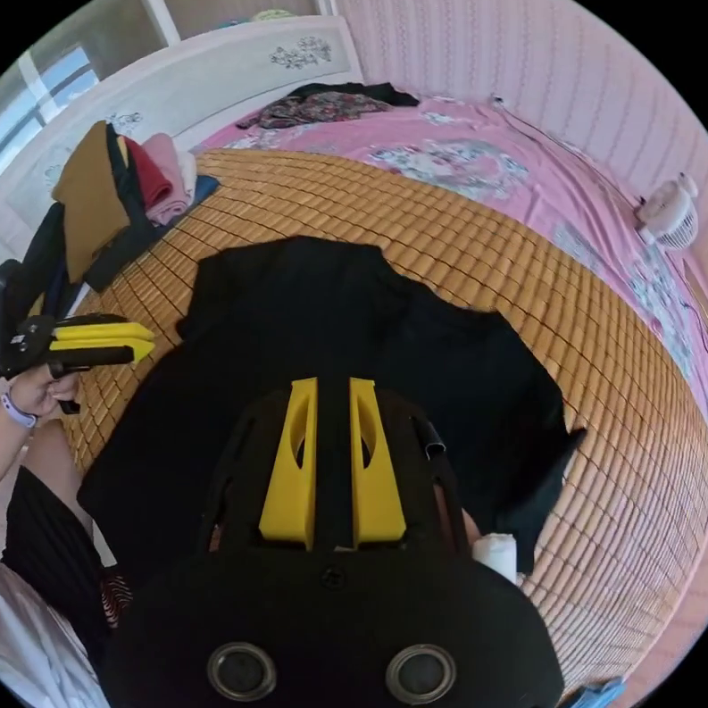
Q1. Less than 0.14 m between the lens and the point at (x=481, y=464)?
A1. nope

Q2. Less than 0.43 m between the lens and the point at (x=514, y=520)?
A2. yep

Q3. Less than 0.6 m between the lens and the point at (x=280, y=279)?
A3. yep

